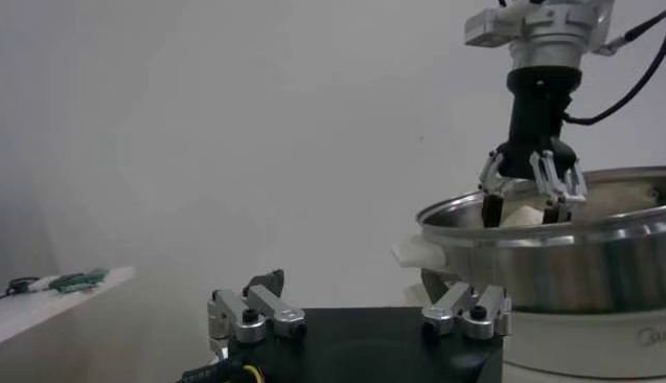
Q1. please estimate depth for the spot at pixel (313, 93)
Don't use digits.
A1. twenty-seven inches

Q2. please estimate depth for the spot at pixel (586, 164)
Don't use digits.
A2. twenty-seven inches

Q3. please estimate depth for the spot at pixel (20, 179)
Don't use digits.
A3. twenty-eight inches

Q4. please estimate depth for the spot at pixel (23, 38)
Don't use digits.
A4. twenty-seven inches

